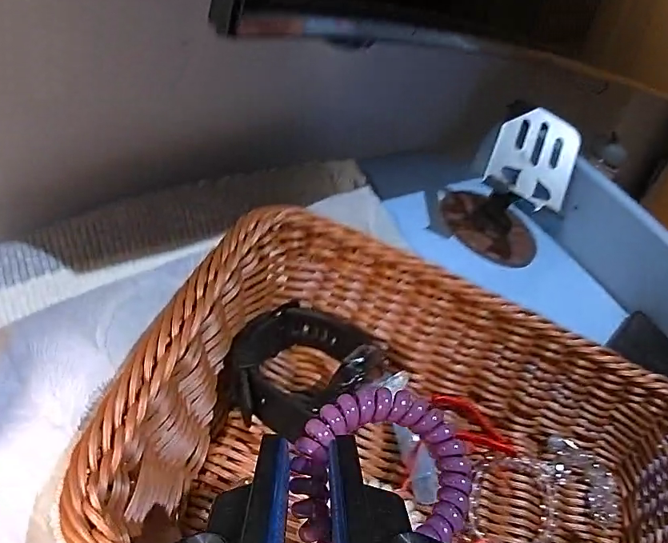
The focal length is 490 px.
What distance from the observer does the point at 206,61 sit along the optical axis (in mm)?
264

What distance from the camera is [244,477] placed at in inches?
7.62

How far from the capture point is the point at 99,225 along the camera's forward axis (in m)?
0.258

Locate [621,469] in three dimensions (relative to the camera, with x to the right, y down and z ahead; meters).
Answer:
(0.179, 0.116, 0.248)

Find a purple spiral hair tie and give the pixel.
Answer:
(404, 416)

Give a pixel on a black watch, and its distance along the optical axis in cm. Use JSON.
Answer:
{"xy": [291, 367], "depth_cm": 22.6}

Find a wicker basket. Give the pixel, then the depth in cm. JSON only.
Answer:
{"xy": [179, 351], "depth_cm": 16.8}

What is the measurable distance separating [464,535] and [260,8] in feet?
0.739

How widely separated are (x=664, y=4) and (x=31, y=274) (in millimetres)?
575

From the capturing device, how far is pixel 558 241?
45.5 centimetres

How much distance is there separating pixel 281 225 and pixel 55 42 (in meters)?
0.150

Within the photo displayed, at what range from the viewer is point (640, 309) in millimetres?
403

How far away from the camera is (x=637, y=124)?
931 mm

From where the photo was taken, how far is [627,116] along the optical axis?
844 mm

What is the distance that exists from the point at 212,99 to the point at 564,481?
30.0cm

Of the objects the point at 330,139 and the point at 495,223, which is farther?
the point at 495,223

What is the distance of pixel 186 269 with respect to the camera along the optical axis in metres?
0.269

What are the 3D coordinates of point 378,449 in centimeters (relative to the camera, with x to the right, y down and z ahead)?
(2.1, 8.1, 21.4)

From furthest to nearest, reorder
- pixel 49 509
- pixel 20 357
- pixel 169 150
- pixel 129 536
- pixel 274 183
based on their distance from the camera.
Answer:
pixel 274 183 > pixel 169 150 > pixel 20 357 > pixel 49 509 > pixel 129 536

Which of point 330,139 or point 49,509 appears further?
point 330,139
